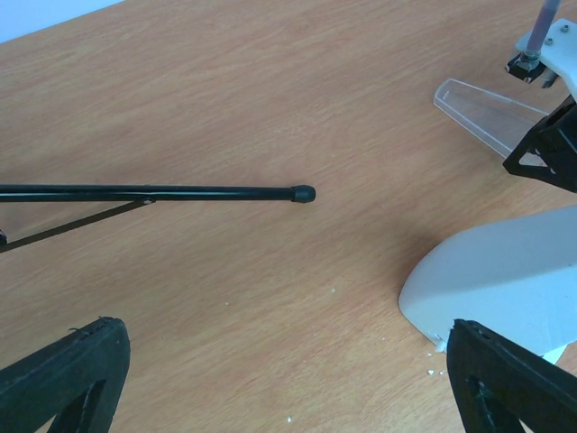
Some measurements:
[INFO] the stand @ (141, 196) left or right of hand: left
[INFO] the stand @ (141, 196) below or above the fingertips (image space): above
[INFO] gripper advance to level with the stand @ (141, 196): 0.190 metres
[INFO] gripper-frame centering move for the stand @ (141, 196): 0.121 metres to the left, 0.040 metres down
